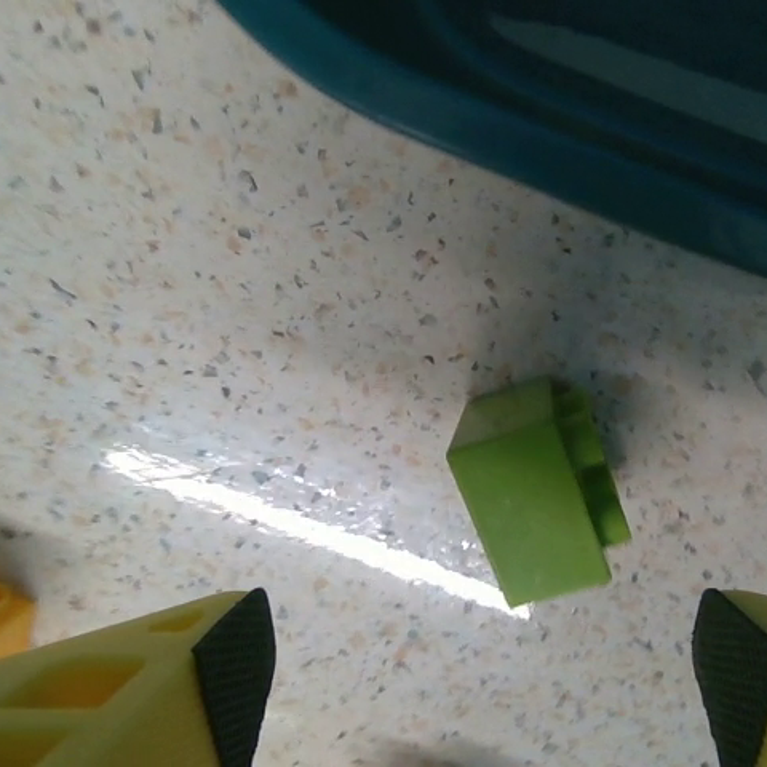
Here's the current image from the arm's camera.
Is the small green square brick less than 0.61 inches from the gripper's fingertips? no
